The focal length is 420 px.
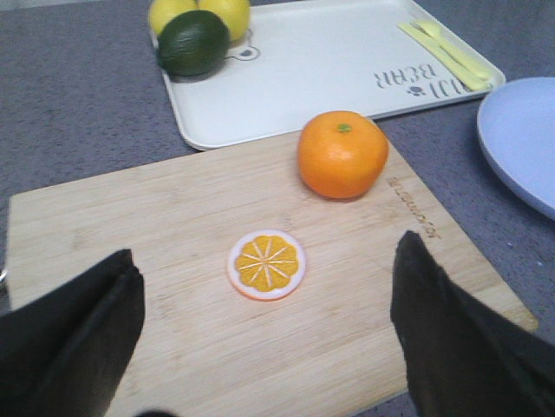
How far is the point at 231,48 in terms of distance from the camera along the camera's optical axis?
536mm

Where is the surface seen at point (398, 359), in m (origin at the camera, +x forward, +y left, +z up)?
(0.271, -0.076, -0.107)

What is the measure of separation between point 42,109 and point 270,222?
278mm

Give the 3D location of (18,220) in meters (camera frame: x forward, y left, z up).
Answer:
(0.326, 0.197, -0.024)

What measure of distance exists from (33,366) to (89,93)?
445mm

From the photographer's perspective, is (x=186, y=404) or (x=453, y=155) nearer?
(x=186, y=404)

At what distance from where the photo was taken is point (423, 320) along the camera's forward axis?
97 mm

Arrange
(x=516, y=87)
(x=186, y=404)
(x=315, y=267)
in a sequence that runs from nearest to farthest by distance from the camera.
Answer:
(x=186, y=404) < (x=315, y=267) < (x=516, y=87)

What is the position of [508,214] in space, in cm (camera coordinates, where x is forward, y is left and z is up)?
(36.5, -19.6, -2.1)

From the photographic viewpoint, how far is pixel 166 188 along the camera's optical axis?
0.35 meters

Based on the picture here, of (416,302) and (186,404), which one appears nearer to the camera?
(416,302)

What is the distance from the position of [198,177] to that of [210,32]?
18.0 cm

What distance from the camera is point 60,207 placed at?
1.102ft

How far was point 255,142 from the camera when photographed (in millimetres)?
401

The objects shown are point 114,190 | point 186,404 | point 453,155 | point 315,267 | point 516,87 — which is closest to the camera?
point 186,404

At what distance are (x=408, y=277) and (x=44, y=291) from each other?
269 millimetres

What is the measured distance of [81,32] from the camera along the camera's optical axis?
1.793 feet

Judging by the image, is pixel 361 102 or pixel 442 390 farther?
pixel 361 102

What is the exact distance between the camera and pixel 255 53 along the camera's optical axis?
53.0cm

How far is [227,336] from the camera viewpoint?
0.27 meters

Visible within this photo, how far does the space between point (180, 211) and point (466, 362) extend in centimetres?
28.4

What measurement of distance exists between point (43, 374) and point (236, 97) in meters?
0.41

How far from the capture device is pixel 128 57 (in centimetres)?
51.2
